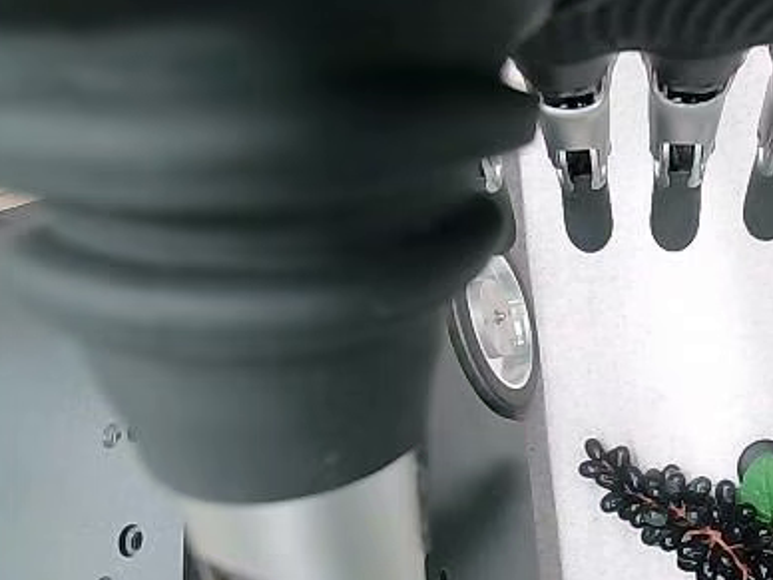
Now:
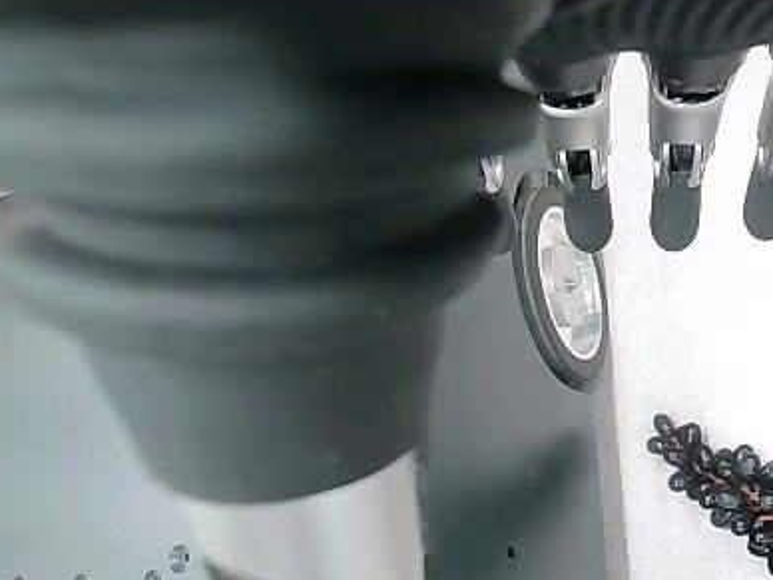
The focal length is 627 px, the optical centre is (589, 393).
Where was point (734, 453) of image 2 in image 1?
[661, 472]
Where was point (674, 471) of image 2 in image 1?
[605, 493]
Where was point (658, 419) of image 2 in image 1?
[589, 444]
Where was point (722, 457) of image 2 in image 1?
[650, 477]
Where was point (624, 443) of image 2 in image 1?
[557, 469]
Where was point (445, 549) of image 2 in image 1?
hidden
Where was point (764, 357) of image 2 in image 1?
[685, 381]
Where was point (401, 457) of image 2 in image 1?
on the gripper
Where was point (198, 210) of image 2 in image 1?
on the gripper
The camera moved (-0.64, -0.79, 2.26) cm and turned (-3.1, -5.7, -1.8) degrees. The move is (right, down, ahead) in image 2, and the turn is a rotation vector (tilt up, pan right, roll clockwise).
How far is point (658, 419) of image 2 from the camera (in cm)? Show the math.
Match in image 1: (589, 444)
Lens distortion: small
Corrected for the turn = (589, 444) rotated by (3.1, 5.7, 1.8) degrees = (650, 411)
Parallax in x = 650 − 658 = -8 px, too small to triangulate
Depth by eye ≈ 64.1 cm
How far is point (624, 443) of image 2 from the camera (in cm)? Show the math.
Match in image 1: (557, 469)
Lens distortion: small
Corrected for the turn = (557, 469) rotated by (3.1, 5.7, 1.8) degrees = (618, 435)
Parallax in y = 435 − 443 = -8 px, too small to triangulate
Depth by eye ≈ 65.7 cm
